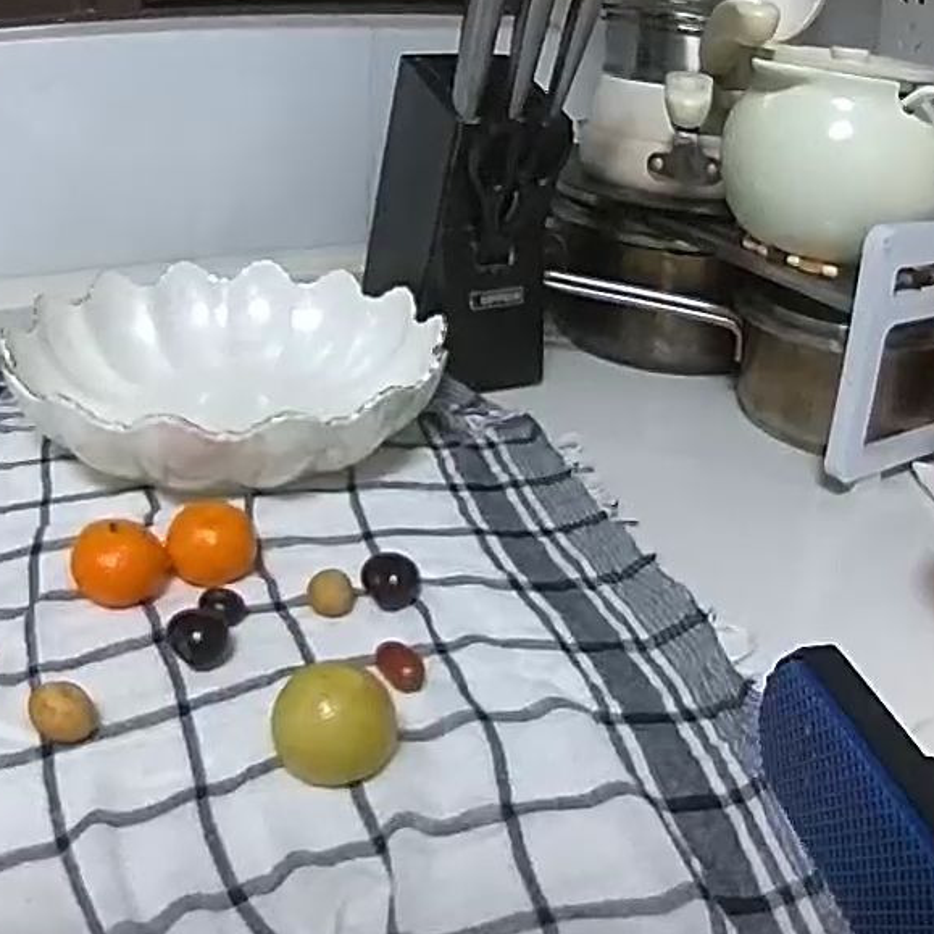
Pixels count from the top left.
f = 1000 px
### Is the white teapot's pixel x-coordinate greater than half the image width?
Yes

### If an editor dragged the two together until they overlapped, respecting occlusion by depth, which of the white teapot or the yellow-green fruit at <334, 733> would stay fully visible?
The yellow-green fruit

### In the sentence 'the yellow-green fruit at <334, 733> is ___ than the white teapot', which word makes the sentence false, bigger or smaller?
Bigger

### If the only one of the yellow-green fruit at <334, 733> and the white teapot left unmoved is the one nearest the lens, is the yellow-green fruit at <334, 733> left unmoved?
Yes

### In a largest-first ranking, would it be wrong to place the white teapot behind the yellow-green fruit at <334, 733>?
Yes

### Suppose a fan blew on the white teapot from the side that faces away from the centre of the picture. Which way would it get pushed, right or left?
Left

